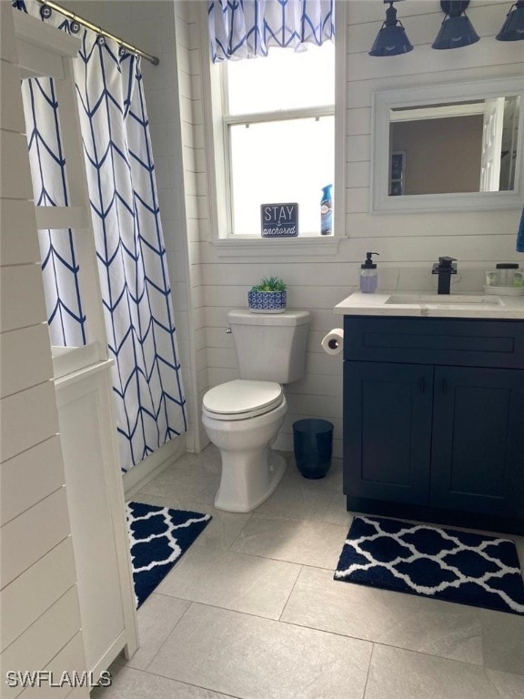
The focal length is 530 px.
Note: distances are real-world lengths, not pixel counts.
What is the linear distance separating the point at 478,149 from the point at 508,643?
1936mm

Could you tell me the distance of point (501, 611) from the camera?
1.73 m

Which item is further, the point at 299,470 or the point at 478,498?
the point at 299,470

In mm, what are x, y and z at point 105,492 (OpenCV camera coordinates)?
(-426, 391, 1451)

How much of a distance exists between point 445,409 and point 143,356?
1.35 m

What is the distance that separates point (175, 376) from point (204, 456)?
52cm

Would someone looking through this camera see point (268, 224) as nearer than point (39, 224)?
No

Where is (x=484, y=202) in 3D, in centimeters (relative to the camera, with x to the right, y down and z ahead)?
(99, -66, 238)

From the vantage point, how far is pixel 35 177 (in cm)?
189

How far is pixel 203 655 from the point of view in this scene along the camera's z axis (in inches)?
62.4

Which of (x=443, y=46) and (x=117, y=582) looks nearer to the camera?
(x=117, y=582)

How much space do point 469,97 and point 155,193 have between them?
1.47 m

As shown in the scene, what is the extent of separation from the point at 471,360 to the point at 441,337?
0.46 feet

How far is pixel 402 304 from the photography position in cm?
233

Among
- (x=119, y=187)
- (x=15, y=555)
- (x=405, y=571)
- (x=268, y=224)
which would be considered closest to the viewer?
(x=15, y=555)

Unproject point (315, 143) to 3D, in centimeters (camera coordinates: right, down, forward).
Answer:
(27, -105, 272)

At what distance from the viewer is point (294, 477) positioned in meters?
2.68

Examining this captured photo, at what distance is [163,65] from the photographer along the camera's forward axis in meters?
2.58

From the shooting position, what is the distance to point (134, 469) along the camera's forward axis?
8.41 ft

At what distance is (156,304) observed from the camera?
8.50 ft

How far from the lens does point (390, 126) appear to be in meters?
2.44

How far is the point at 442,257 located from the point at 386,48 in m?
0.93

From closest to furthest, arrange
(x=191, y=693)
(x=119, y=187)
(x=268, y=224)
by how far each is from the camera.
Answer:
(x=191, y=693) < (x=119, y=187) < (x=268, y=224)
